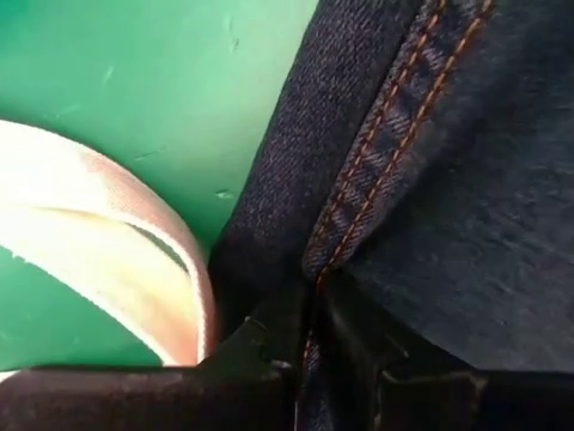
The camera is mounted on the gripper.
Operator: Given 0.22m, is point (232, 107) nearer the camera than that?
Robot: yep
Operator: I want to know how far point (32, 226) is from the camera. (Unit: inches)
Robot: 4in
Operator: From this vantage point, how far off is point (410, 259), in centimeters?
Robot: 10cm
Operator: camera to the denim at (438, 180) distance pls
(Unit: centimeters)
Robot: 9cm
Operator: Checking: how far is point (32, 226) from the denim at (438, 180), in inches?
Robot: 4in
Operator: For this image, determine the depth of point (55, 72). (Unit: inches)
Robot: 4in
